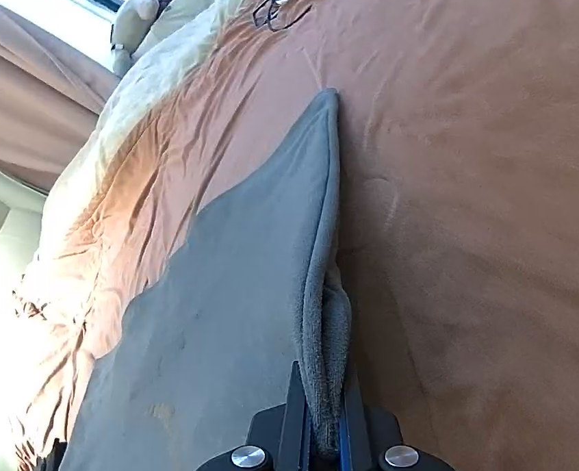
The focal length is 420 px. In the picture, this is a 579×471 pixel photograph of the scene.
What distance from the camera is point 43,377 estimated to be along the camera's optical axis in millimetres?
1004

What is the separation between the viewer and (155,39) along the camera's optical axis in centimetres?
157.1

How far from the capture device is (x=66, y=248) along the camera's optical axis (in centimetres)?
124.4

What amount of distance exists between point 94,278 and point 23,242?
35.71 inches

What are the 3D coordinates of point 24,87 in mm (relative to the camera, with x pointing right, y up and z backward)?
(-1171, 663, -1593)

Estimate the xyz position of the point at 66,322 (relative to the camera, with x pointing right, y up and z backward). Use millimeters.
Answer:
(-624, -228, -1092)

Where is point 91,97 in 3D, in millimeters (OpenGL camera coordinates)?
(-862, 604, -1699)

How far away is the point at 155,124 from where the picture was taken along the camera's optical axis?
109.5 centimetres

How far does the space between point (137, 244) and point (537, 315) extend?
2.734 feet

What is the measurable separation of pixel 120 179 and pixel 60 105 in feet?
3.066

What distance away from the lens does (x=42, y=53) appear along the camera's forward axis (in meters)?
1.478

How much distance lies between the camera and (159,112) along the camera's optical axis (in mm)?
1106

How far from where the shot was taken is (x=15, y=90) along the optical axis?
5.205 ft

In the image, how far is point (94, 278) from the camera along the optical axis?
1147mm

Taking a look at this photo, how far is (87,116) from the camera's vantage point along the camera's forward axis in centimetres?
178.4

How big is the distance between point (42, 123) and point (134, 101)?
2.855ft

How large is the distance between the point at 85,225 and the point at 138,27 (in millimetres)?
927
